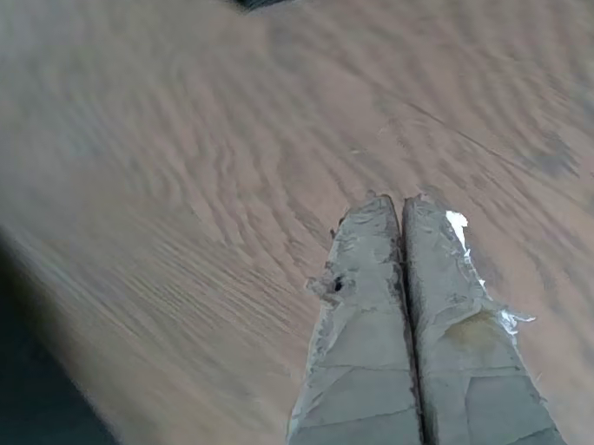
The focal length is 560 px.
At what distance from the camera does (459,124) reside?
223mm

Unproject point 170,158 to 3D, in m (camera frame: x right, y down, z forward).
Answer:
(-0.068, -0.035, 0.316)

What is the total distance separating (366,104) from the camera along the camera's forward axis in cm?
24.1

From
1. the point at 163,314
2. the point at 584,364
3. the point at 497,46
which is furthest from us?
the point at 163,314

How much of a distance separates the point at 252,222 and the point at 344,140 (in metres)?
0.078

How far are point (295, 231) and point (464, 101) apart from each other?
0.113m

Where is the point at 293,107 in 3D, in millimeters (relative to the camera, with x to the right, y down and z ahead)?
(-1, -52, 261)

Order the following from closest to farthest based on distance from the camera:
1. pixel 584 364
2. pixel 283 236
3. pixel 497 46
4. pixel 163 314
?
pixel 497 46
pixel 584 364
pixel 283 236
pixel 163 314

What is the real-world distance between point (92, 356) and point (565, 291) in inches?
14.53

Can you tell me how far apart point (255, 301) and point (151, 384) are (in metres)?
0.155

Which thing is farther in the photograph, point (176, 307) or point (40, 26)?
point (176, 307)

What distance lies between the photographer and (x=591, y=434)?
25.2 centimetres

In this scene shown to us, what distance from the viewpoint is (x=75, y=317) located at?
44.3cm

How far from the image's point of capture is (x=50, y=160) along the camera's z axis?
1.221ft

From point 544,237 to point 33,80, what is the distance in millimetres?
298

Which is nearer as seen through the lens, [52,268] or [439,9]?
[439,9]

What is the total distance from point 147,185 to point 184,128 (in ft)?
0.172

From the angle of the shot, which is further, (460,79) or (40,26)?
(40,26)

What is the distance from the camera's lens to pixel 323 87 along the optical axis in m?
0.248

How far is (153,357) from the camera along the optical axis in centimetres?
41.6

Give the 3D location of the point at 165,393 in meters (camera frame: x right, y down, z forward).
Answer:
(-0.099, 0.130, 0.429)

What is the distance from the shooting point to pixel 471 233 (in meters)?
0.242

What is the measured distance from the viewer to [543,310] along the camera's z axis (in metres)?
0.238
